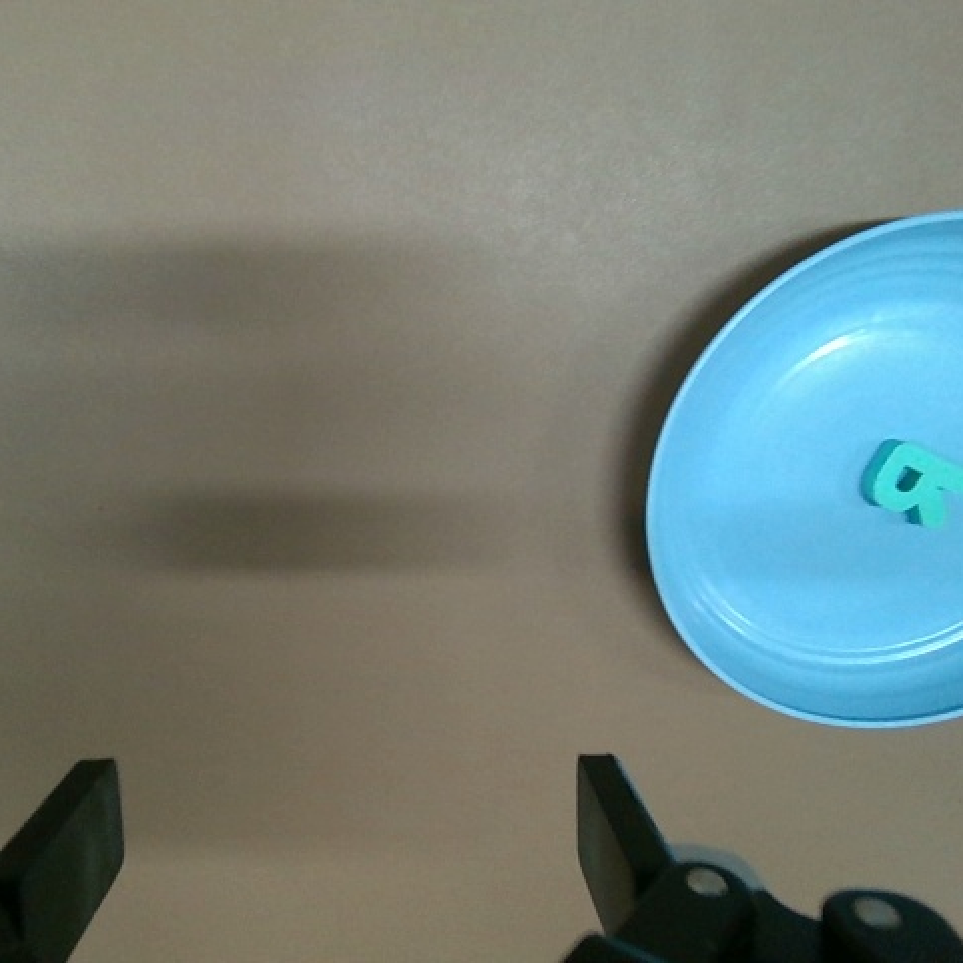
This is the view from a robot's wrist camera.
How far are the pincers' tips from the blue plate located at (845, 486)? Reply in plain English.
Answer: 23.6 centimeters.
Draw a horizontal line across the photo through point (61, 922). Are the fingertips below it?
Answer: No.
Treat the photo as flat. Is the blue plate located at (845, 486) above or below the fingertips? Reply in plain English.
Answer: The blue plate located at (845, 486) appears above the fingertips in the photo.
